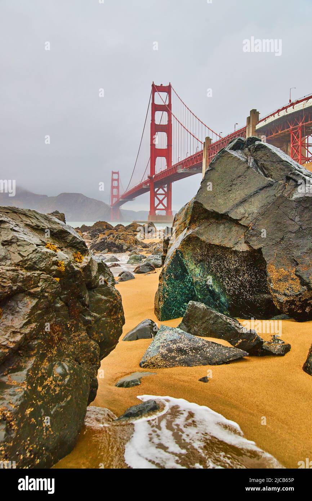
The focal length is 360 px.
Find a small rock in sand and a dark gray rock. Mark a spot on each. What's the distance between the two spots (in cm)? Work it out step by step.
Small rock in sand: pixel (142, 331), depth: about 340.9 cm
Dark gray rock: pixel (186, 351), depth: about 266.4 cm
Difference across the image: about 35.4 cm
Depth difference = 340.9 - 266.4 = 74.5 cm
Straight-line distance = sqrt(difference across the image^2 + depth difference^2) = sqrt(35.4^2 + 74.5^2) = 82.5 cm
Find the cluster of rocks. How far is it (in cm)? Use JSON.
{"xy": [228, 331], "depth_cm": 294.0}
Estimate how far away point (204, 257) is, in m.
3.82
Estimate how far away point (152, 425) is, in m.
1.93
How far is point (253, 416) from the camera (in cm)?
198.6
